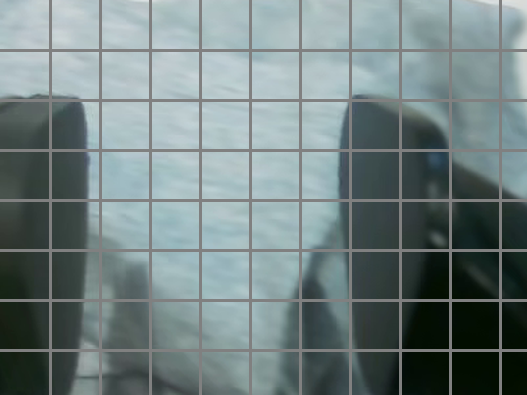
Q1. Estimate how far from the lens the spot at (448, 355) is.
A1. 8.5 cm

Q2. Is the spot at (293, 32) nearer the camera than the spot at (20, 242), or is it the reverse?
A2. the spot at (20, 242)

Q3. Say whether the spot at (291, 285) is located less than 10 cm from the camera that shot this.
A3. no

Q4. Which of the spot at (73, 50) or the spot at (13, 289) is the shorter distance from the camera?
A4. the spot at (13, 289)

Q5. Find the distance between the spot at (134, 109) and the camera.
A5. 22.1 cm

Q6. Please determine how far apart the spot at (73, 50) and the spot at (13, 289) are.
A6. 16.8 cm

